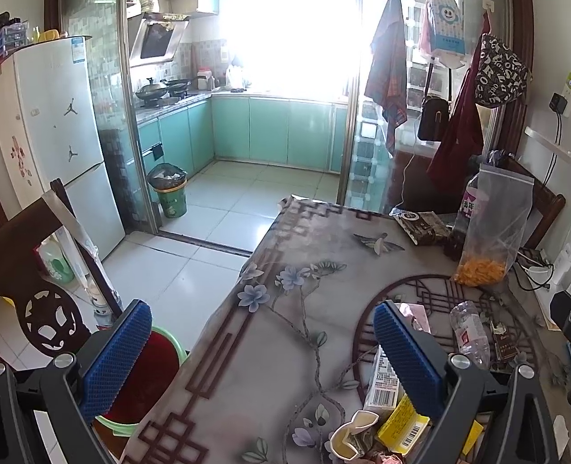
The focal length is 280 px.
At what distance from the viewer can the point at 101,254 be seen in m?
1.55

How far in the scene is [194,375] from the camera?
36.1cm

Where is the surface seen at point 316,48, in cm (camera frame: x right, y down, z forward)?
(36.1, -189.7, 239.0)

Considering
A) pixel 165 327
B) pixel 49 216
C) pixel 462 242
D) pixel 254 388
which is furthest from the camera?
pixel 165 327

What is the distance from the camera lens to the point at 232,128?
2.69 meters

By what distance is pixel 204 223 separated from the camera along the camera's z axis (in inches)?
77.47

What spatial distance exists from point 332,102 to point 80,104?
2010 millimetres

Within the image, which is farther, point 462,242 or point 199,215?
point 199,215

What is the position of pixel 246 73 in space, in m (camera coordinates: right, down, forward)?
(-0.410, -1.803, 2.730)

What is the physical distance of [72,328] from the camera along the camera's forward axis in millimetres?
491

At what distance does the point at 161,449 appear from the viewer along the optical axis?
0.840 ft

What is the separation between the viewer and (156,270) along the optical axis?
5.089 feet

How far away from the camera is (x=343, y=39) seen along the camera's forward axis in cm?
225.4

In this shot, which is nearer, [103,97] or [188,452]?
[188,452]

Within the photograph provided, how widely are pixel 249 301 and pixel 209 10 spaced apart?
3.15 metres

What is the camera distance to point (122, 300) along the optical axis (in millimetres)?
1331

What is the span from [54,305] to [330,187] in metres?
2.31

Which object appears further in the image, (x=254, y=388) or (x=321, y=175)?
(x=321, y=175)

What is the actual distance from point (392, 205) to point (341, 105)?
4.618 feet

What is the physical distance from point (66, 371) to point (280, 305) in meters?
0.45

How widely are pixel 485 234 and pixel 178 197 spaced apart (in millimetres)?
1939

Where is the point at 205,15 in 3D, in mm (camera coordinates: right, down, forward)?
(-850, -2463, 2308)

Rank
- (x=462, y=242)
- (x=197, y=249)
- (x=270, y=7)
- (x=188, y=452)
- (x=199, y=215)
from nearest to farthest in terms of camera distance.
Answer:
(x=188, y=452) → (x=462, y=242) → (x=197, y=249) → (x=199, y=215) → (x=270, y=7)
